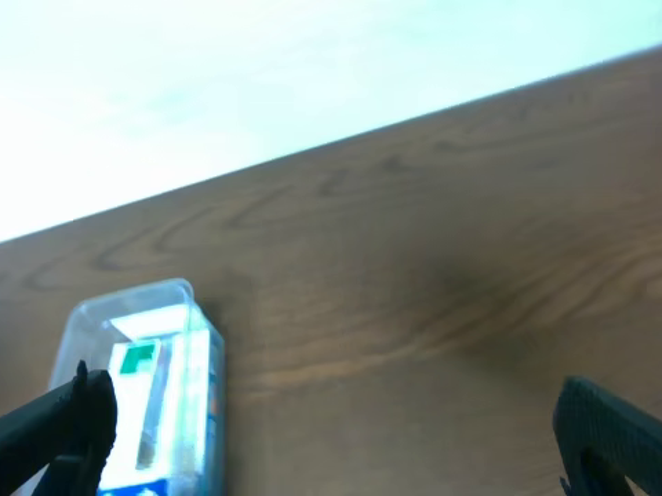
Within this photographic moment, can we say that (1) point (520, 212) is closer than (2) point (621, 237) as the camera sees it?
No

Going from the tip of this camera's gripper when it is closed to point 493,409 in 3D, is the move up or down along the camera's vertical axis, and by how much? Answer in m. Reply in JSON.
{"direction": "down", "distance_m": 0.108}

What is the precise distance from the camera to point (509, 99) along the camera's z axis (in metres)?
0.61

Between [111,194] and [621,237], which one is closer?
[621,237]

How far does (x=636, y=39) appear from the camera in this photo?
599mm

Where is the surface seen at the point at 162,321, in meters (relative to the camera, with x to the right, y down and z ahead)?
(-0.178, 0.078, 0.472)

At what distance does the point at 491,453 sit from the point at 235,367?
0.26 meters

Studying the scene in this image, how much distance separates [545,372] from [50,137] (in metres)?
0.65

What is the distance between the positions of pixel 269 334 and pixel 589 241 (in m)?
0.35

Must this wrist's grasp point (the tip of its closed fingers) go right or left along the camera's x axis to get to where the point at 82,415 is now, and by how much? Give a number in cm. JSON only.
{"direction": "left", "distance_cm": 4.7}

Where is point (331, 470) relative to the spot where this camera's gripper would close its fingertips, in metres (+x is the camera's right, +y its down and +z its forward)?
(0.000, 0.162, 0.299)

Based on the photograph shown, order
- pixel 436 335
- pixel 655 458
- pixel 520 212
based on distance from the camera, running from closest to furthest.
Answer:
pixel 655 458 → pixel 436 335 → pixel 520 212

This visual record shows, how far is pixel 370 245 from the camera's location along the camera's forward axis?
528mm

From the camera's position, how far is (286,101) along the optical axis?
1.955 feet

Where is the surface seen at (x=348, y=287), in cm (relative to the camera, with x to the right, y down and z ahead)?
(1.9, 4.4, 50.2)

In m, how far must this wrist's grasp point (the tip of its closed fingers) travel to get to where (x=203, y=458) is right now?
0.35

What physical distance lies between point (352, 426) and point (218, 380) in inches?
5.64

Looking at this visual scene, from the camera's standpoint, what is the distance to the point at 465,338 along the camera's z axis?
434mm

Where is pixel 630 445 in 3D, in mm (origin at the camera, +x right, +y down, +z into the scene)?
(49, 32, 72)

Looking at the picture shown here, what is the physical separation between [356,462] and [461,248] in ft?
0.81

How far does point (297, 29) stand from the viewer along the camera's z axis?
1.729ft

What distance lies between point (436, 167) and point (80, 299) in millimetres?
498

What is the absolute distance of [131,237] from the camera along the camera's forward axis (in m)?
0.64

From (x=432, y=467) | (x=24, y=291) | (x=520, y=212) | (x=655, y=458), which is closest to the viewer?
(x=655, y=458)

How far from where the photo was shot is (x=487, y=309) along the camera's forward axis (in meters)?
0.45

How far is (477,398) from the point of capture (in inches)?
15.69
